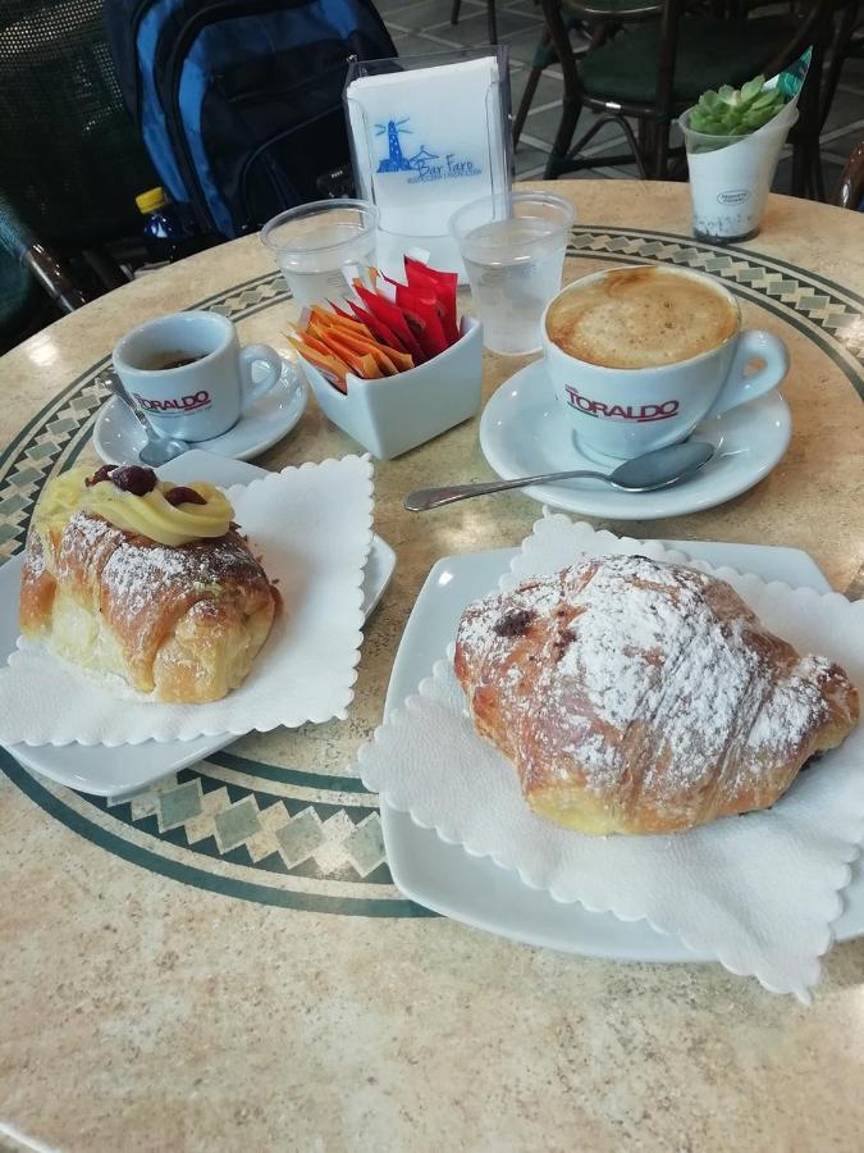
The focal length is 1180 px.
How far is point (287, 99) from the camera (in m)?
0.944
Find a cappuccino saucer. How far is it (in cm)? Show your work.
Pixel: (554, 450)
Edge pixels: (480, 442), (775, 463)
Size in pixels = sqrt((775 - 480)^2 + (463 - 442)^2) = 296 px
Actual size: about 13.9 cm
Depth = focal length * actual size / size in pixels = 1180 * 13.9 / 296 = 55.4 cm
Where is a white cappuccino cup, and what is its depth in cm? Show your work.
Pixel: (652, 358)
Edge pixels: (547, 363), (787, 352)
Size in pixels = sqrt((787 - 547)^2 + (363 - 352)^2) = 240 px
Actual size: about 10.9 cm
Depth = focal length * actual size / size in pixels = 1180 * 10.9 / 240 = 53.6 cm
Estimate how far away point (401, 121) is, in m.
0.678
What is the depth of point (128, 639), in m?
0.476
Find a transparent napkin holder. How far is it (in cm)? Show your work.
Pixel: (402, 155)
Edge pixels: (400, 278), (448, 53)
Size in pixels = sqrt((448 - 400)^2 + (278 - 53)^2) = 230 px
Actual size: about 13.6 cm
Depth = focal length * actual size / size in pixels = 1180 * 13.6 / 230 = 69.8 cm
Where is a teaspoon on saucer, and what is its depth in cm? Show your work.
Pixel: (621, 477)
Edge pixels: (403, 502), (713, 454)
Size in pixels = sqrt((713 - 403)^2 + (502 - 454)^2) = 314 px
Actual size: about 14.2 cm
Depth = focal length * actual size / size in pixels = 1180 * 14.2 / 314 = 53.4 cm
